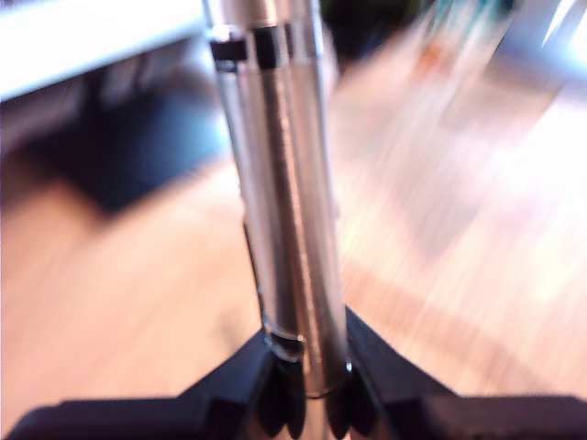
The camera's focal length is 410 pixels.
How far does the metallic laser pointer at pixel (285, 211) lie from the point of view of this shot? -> 6.7 centimetres
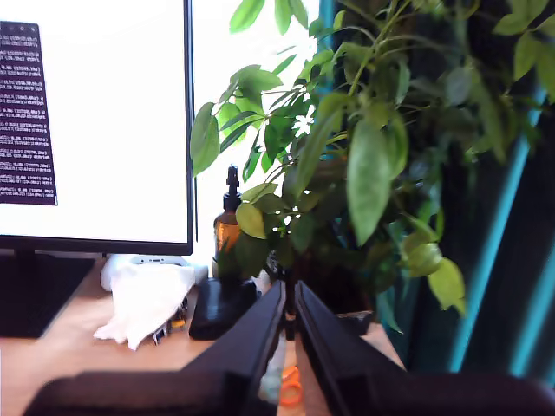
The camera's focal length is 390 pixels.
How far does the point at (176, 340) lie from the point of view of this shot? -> 51.4 centimetres
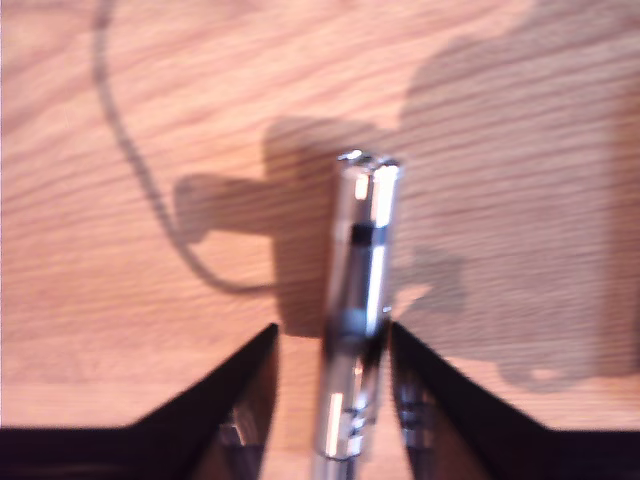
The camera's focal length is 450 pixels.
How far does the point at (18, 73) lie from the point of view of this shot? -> 12.6 centimetres
